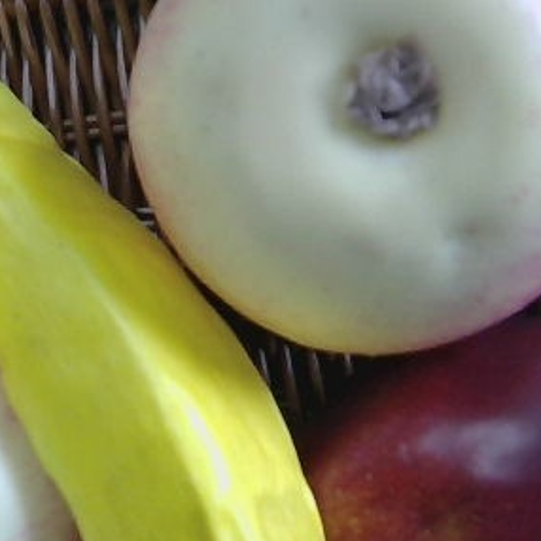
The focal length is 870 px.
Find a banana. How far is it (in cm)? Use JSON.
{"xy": [152, 420], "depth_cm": 13.4}
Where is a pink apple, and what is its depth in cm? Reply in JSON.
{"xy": [379, 89], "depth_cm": 12.3}
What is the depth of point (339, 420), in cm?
16.0
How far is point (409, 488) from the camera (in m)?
0.15
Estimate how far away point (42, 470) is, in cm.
14.7
